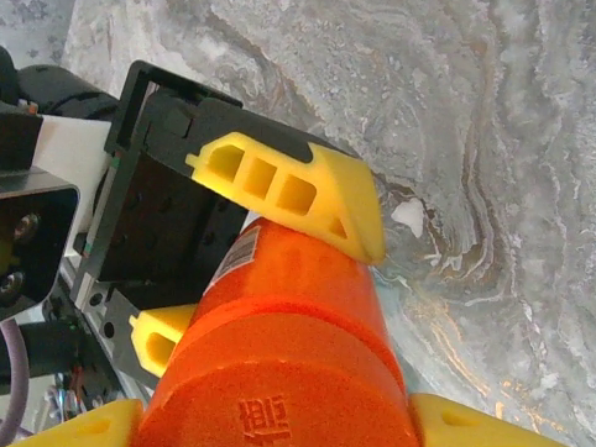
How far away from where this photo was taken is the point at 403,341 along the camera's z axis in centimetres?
27.4

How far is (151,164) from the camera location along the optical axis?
165 mm

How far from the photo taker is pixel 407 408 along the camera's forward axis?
8.0 centimetres

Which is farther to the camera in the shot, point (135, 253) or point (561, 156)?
point (561, 156)

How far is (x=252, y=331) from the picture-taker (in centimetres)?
8.2

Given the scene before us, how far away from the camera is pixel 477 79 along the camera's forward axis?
0.251m

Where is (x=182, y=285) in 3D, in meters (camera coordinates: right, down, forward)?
(-0.048, 0.026, 0.195)

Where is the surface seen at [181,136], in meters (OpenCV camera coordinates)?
(-0.037, -0.027, 0.151)

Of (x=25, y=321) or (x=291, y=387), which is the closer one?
(x=291, y=387)

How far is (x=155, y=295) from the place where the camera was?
176mm

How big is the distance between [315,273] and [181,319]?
0.236 ft

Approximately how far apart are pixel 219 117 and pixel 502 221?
0.158 meters

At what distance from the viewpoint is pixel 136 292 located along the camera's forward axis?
0.174m

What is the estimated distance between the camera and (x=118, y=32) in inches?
19.85

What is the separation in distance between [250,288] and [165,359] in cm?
7.8

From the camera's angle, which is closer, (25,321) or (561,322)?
(561,322)

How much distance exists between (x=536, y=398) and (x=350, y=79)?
7.97 inches

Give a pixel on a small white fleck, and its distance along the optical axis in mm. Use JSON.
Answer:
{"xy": [408, 214], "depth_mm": 275}
